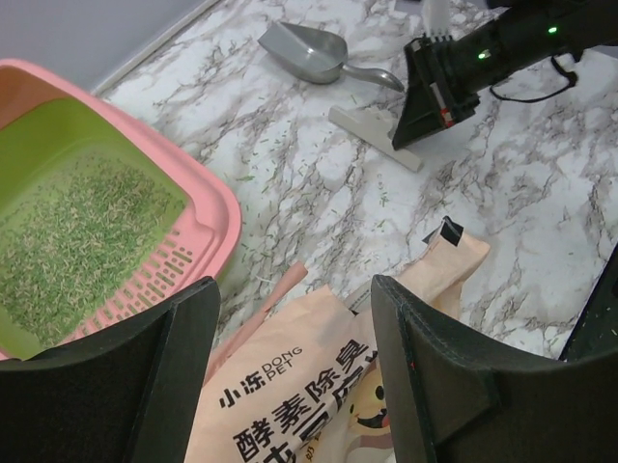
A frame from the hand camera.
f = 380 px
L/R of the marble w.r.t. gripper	right
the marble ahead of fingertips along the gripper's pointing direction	284 millimetres
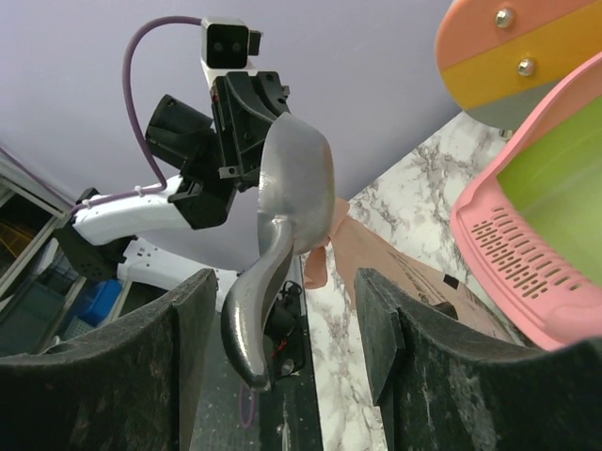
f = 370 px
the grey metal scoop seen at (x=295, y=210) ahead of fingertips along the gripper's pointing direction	46 millimetres
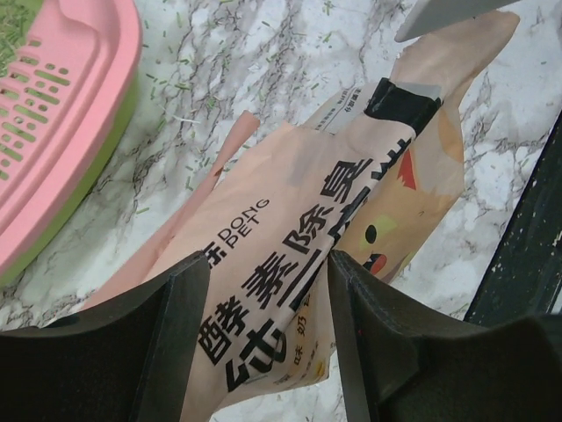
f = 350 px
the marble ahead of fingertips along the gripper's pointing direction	232 millimetres
